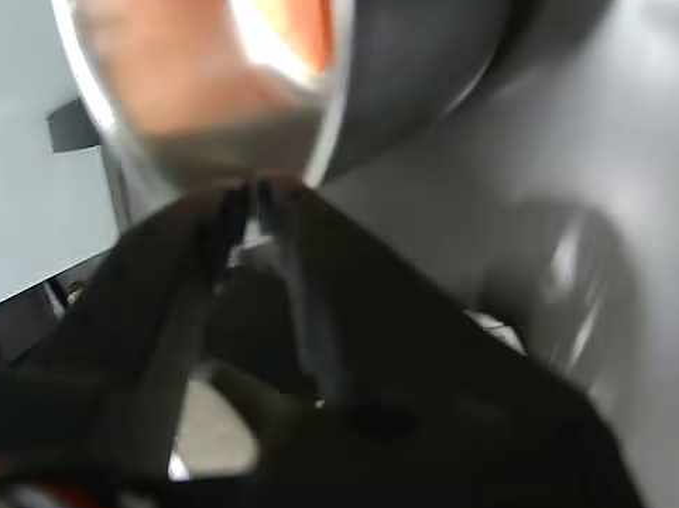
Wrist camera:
the point at (676, 493) depth:
23 centimetres
the point at (549, 222) camera range:
24 centimetres
the point at (189, 54) observed depth:
30 centimetres
range to the point at (427, 160):
27 centimetres
viewer distance to the point at (582, 147):
21 centimetres
distance camera to the point at (122, 19):
28 centimetres
